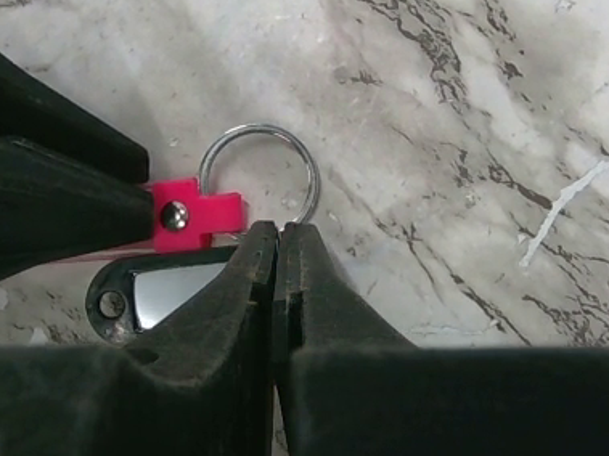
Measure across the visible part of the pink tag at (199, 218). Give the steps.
Real size ~ 1.6 cm
Endpoints: (198, 185), (200, 247)
Size in pixels = sqrt((200 - 198)**2 + (247 - 185)**2) = 62 px
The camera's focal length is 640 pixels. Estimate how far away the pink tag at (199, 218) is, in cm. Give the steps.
Depth = focal length * real size / size in pixels = 640 * 1.6 / 62 = 16.5 cm
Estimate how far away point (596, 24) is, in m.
0.154
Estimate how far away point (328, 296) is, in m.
0.097
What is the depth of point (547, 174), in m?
0.149
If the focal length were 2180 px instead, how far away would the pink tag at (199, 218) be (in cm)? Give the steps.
Depth = focal length * real size / size in pixels = 2180 * 1.6 / 62 = 56.3 cm
